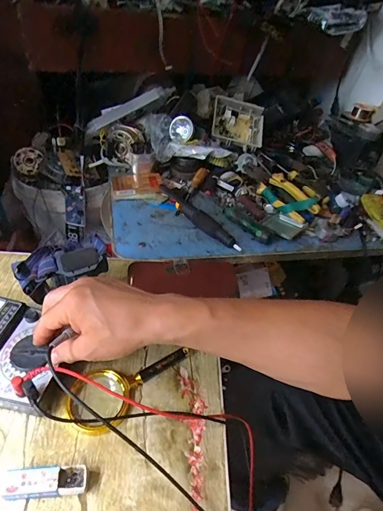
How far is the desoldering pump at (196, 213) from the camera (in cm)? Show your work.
Opposite edges: (161, 190), (241, 250)
Physical size ≈ 18.8 cm
Size in the image = sqrt((241 - 161)^2 + (250 - 190)^2) = 100 px
Focal length ≈ 340 px
Depth = focal length * physical size / size in the image = 340 * 18.8 / 100 = 63.9 cm
